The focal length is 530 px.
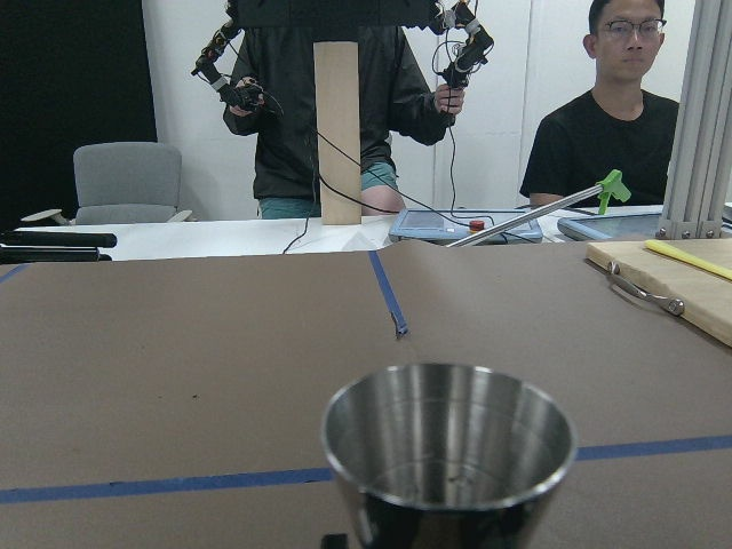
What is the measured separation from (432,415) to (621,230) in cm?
102.7

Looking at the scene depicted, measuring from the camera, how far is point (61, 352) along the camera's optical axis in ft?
1.30

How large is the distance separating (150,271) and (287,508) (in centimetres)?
41.2

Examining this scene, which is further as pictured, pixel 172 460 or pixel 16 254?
pixel 16 254

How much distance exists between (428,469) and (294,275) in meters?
0.45

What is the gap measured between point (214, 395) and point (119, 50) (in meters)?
2.22

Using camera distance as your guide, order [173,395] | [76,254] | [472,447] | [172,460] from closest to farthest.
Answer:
[472,447] → [172,460] → [173,395] → [76,254]

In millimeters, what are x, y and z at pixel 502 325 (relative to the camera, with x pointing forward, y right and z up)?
(430, 110, -39)

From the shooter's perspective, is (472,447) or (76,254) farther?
(76,254)

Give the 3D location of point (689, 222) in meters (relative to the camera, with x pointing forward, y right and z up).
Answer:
(0.640, 0.389, 0.067)

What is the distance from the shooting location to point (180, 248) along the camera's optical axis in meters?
1.08

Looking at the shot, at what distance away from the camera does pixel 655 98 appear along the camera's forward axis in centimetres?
149.2

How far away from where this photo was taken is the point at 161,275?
0.57 meters

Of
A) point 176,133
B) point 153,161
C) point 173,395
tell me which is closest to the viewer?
point 173,395

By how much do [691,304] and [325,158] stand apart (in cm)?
90.6

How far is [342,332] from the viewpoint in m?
0.42

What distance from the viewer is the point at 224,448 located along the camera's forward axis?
284mm

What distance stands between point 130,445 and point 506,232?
82.7 cm

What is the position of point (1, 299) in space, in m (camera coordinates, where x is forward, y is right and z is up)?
(0.510, -0.351, -0.021)

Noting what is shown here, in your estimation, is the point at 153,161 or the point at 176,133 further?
the point at 176,133

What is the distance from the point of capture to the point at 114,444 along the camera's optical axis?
290mm

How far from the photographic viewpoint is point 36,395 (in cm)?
34.1

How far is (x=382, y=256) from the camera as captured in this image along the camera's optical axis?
615 mm
